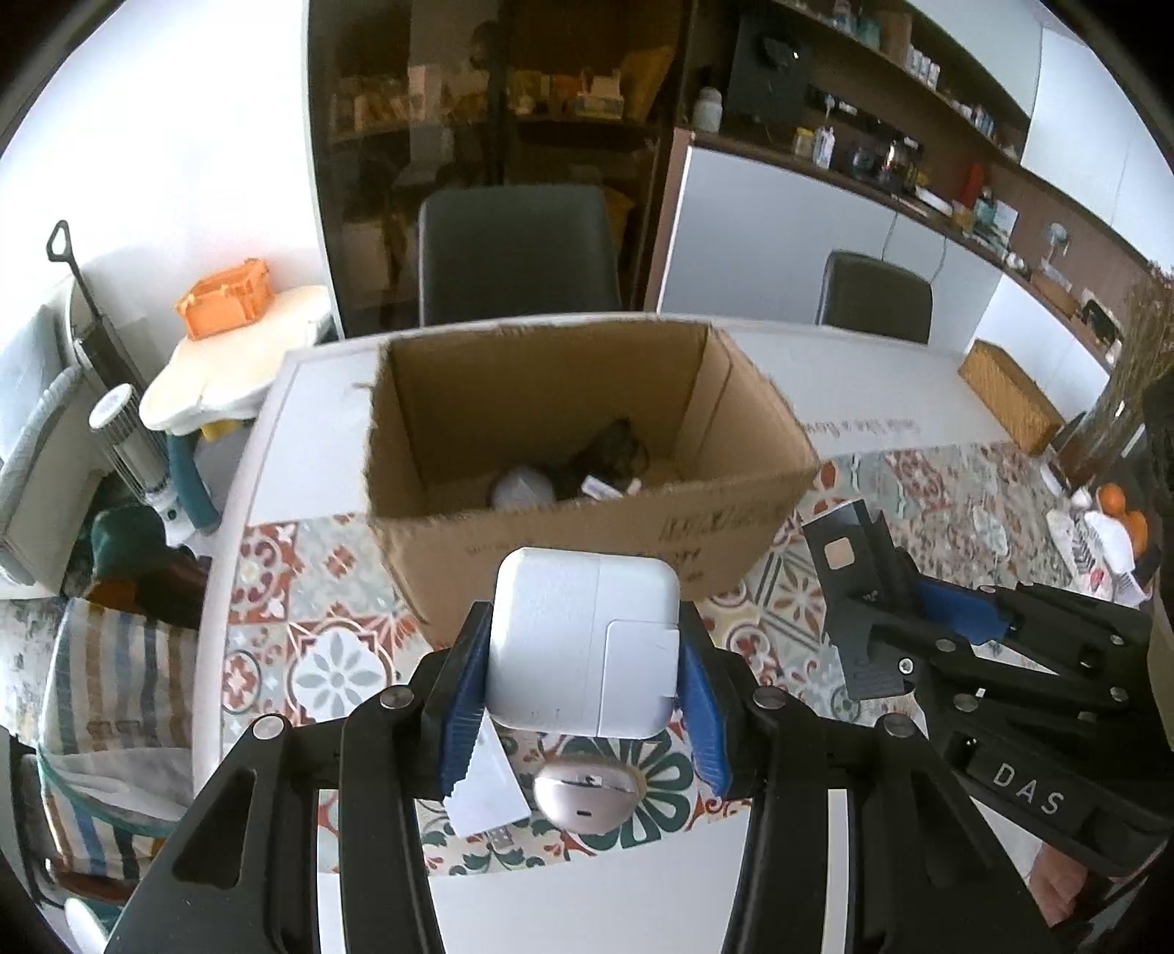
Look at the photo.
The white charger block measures 0.04 m across.
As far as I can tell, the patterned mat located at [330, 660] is 0.27 m from the camera.
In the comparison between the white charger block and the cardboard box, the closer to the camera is the white charger block.
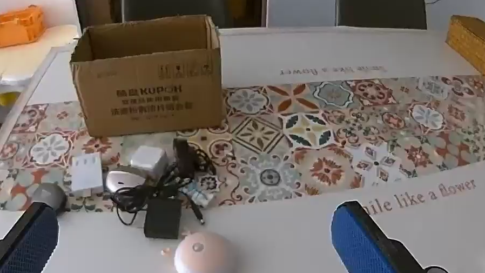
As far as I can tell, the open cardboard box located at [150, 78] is 0.50 m from the camera.
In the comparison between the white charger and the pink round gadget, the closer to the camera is the pink round gadget.
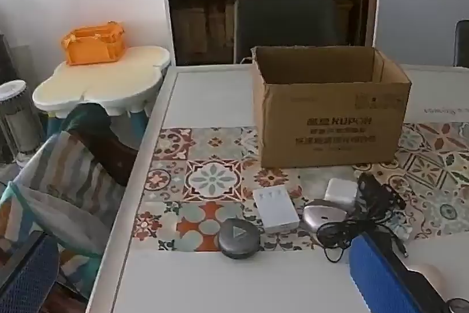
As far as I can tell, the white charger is 0.46 m from the camera.
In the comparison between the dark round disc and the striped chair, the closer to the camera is the dark round disc.
